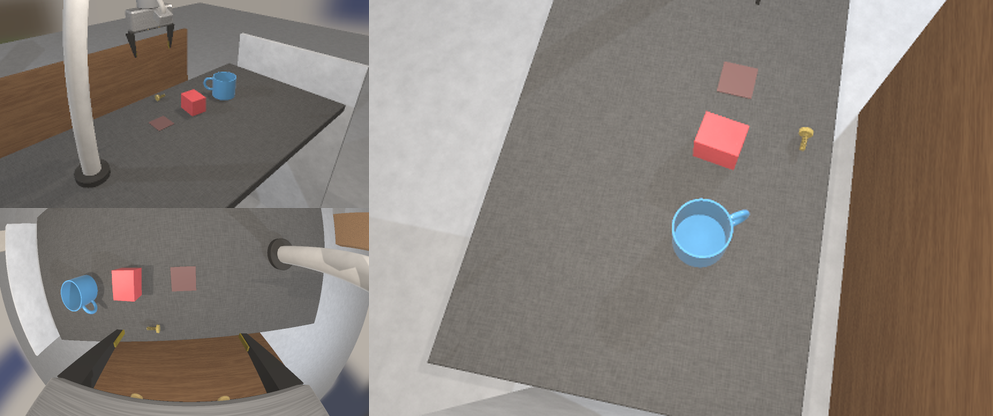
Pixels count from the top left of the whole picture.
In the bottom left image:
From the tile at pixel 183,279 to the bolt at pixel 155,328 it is 15.8 cm.
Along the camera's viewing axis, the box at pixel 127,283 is 29.6 cm out.
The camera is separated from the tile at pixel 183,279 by 34.6 cm.
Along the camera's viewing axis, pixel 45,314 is 41.8 cm out.
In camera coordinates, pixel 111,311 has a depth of 38.8 cm.
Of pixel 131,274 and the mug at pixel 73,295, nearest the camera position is pixel 131,274.
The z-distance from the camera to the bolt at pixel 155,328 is 38.8 cm.
